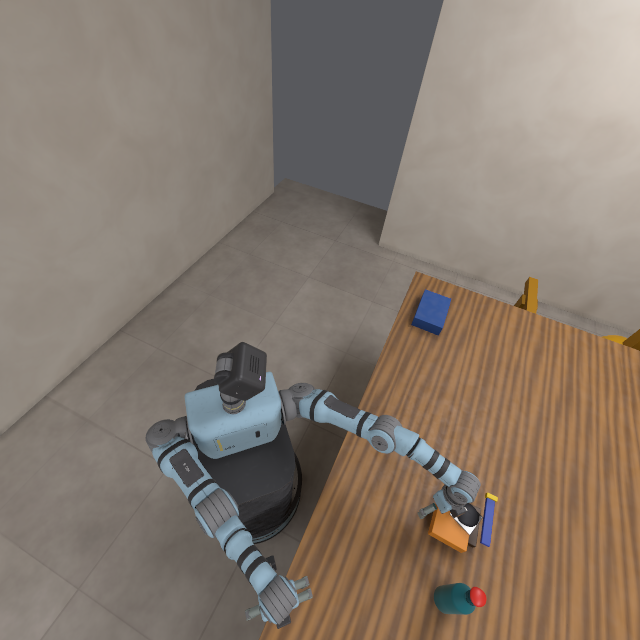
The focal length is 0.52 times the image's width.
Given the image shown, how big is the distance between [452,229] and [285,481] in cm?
258.5

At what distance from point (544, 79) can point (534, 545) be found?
8.144 ft

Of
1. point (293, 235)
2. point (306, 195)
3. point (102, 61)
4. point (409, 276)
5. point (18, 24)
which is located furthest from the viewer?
point (306, 195)

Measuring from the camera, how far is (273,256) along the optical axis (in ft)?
10.430

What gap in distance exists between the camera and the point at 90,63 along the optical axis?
5.493 feet

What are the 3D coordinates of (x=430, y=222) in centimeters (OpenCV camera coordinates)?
(96.7, -85.4, 301.9)

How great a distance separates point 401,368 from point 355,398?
0.854 meters

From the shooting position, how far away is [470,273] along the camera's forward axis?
3192 millimetres

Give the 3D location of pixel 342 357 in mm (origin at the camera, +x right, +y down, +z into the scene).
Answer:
(165, 275, 2524)

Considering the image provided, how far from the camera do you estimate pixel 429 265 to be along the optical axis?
3.288 metres

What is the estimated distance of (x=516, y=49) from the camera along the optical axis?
2050 mm

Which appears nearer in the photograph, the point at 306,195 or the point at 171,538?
the point at 171,538

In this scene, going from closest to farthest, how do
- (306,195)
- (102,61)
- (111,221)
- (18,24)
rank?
(18,24)
(102,61)
(111,221)
(306,195)

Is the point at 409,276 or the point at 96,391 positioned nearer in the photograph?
the point at 96,391

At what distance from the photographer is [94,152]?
1.856m

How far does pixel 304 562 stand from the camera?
3.447ft

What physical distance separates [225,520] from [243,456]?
0.372 m

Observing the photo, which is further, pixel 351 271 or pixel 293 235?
pixel 293 235

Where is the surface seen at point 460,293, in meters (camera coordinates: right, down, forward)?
(0.767, -0.145, 1.882)

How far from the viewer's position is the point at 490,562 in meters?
1.092

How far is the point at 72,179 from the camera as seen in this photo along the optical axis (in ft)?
5.917

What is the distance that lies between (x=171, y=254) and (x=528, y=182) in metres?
2.730

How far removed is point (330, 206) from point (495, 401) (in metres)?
2.894
